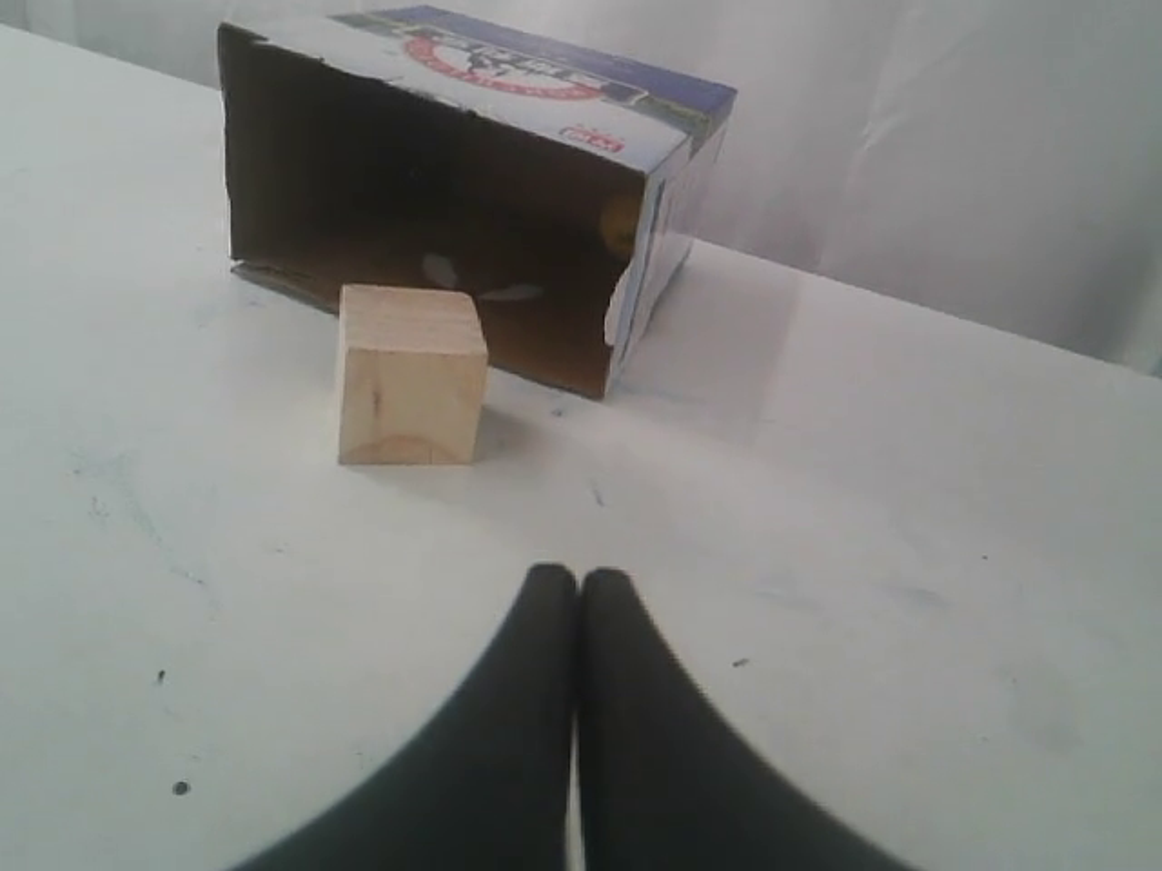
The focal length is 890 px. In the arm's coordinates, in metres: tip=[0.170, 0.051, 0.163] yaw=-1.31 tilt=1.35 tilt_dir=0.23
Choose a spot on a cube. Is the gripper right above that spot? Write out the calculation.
Cube: at (411, 374)
Where the gripper would land: below the picture
Offset right in the picture ~ -0.052 m
Offset up in the picture ~ 0.240 m
Picture right, in the arm's axes = (cos(yaw), sin(yaw)) = (cos(-1.31), sin(-1.31)) = (0.258, -0.966)
Picture up, in the arm's axes = (-sin(yaw), cos(yaw)) = (0.966, 0.258)
Move = offset right * picture right + offset up * picture up = -0.052 * (0.258, -0.966) + 0.240 * (0.966, 0.258) = (0.218, 0.112) m
New position = tip + move = (0.170, 0.051) + (0.218, 0.112) = (0.388, 0.163) m
Distance to move = sqrt(0.218**2 + 0.112**2) = 0.245 m
Lined up (within 0.02 m)? 0.245 >= 0.02, so no
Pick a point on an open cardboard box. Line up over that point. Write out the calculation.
Open cardboard box: at (545, 109)
Where the gripper would land: below the picture
Offset right in the picture ~ -0.009 m
Offset up in the picture ~ 0.384 m
Picture right, in the arm's axes = (cos(yaw), sin(yaw)) = (cos(-1.31), sin(-1.31)) = (0.258, -0.966)
Picture up, in the arm's axes = (-sin(yaw), cos(yaw)) = (0.966, 0.258)
Move = offset right * picture right + offset up * picture up = -0.009 * (0.258, -0.966) + 0.384 * (0.966, 0.258) = (0.369, 0.108) m
New position = tip + move = (0.170, 0.051) + (0.369, 0.108) = (0.539, 0.159) m
Distance to move = sqrt(0.369**2 + 0.108**2) = 0.384 m
Lined up before the move (within 0.02 m)? 0.384 >= 0.02, so no
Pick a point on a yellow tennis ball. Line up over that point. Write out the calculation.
Yellow tennis ball: at (621, 222)
Where the gripper would land: below the picture
Offset right in the picture ~ 0.033 m
Offset up in the picture ~ 0.322 m
Picture right, in the arm's axes = (cos(yaw), sin(yaw)) = (cos(-1.31), sin(-1.31)) = (0.258, -0.966)
Picture up, in the arm's axes = (-sin(yaw), cos(yaw)) = (0.966, 0.258)
Move = offset right * picture right + offset up * picture up = 0.033 * (0.258, -0.966) + 0.322 * (0.966, 0.258) = (0.320, 0.051) m
New position = tip + move = (0.170, 0.051) + (0.320, 0.051) = (0.490, 0.102) m
Distance to move = sqrt(0.320**2 + 0.051**2) = 0.324 m
Lined up before the move (within 0.02 m)? 0.324 >= 0.02, so no
